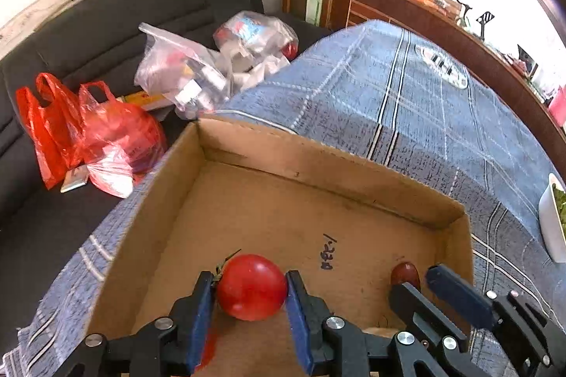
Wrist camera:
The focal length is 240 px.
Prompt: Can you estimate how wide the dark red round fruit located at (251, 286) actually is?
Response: 0.031 m

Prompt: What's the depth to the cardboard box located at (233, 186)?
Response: 0.161 m

